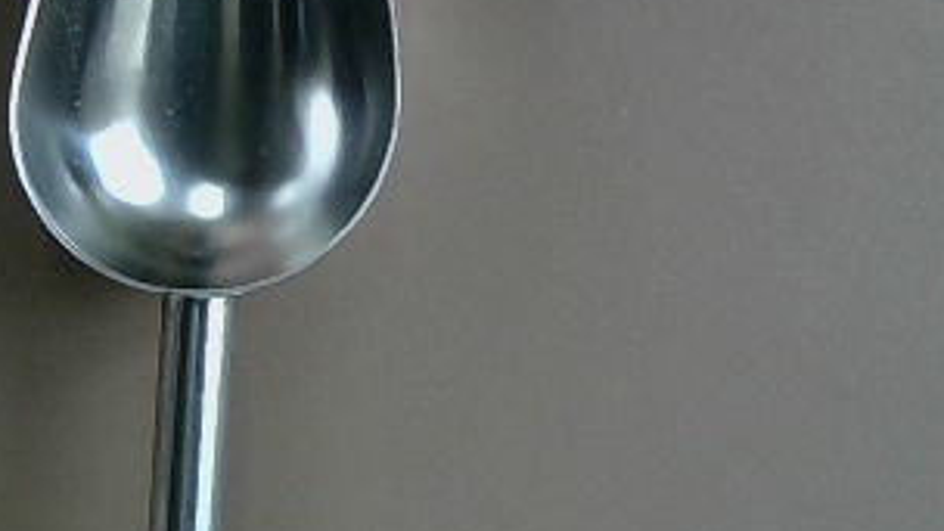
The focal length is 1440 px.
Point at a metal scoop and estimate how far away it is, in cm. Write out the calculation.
Location: (203, 116)
Edges: (45, 218), (355, 218)
Apparent size = 355 - 45 = 310 px
True size ≈ 7.7 cm
Depth = focal length · true size / apparent size = 1440 · 7.7 / 310 = 35.8 cm
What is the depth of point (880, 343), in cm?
38.9
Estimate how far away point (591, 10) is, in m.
0.389
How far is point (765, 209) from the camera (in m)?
0.389
